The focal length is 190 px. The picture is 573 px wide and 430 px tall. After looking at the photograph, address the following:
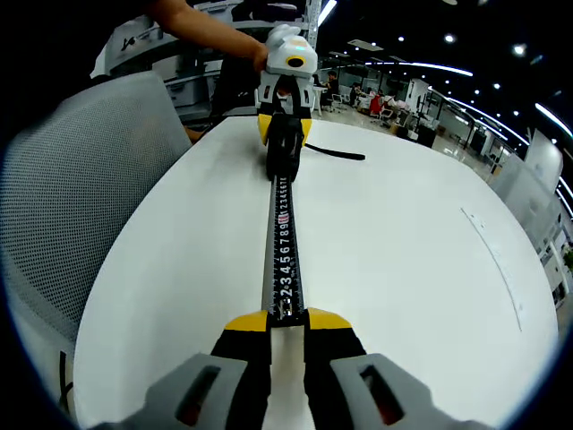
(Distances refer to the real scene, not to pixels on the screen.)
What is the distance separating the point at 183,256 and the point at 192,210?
6.6cm

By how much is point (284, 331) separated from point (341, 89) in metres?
5.79

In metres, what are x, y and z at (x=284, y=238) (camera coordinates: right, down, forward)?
(-0.006, 0.016, 0.173)

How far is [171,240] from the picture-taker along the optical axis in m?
0.17

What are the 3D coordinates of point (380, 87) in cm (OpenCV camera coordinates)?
(285.7, -422.6, 436.3)

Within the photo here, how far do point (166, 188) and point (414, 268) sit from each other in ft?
1.11

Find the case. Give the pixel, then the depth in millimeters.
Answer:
(282, 157), 238 millimeters

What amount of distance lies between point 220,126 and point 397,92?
6480 millimetres

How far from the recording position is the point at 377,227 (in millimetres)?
213

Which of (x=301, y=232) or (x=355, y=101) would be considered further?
(x=355, y=101)

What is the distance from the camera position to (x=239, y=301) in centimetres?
13.5

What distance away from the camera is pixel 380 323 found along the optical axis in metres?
0.13

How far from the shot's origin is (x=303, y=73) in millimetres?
226

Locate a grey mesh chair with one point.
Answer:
(89, 197)

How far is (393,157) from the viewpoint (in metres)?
0.41

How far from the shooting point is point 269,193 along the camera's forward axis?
24.0 cm

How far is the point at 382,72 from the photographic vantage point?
13.333ft

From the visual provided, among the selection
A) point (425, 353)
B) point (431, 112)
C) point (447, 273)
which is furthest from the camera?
point (431, 112)

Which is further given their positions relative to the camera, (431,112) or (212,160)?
(431,112)

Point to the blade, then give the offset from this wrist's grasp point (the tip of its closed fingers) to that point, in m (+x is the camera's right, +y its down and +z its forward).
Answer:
(284, 255), offset (-0.009, -0.032, 0.033)
